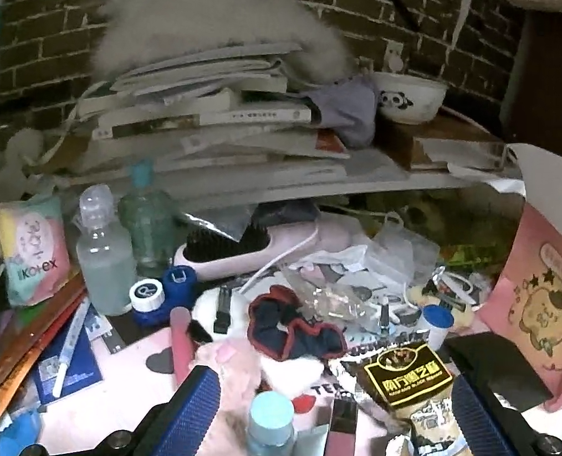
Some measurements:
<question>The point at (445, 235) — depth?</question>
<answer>17.4 in</answer>
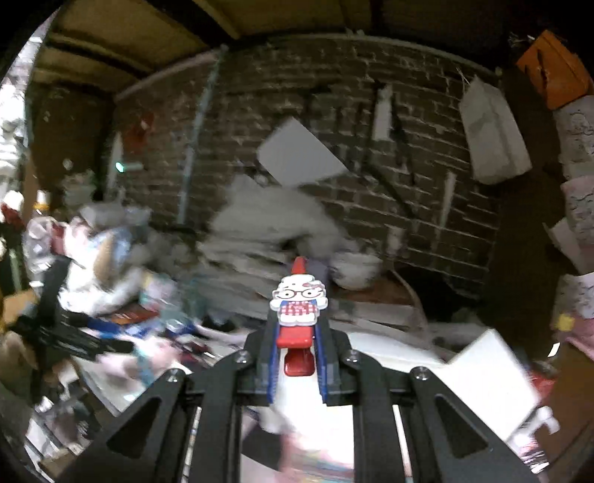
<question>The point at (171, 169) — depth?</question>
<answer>37.0 in</answer>
